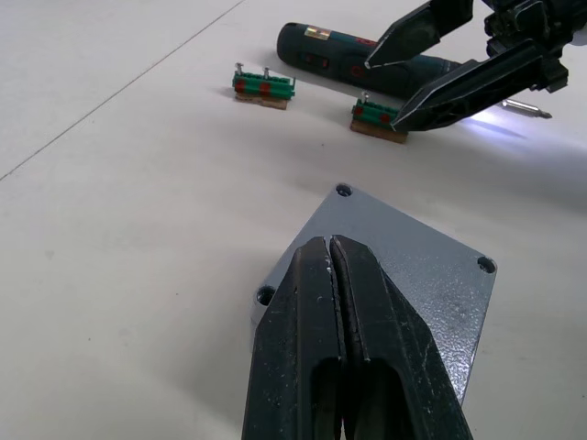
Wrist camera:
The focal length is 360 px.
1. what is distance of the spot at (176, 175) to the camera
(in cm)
22.2 centimeters.
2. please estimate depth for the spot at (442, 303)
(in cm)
12.4 centimeters.
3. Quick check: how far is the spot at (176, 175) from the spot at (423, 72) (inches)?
7.9 inches.
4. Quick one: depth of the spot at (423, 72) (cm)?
27.7 centimeters.
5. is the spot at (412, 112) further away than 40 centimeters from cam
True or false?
False.
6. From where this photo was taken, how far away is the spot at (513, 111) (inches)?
12.6 inches.
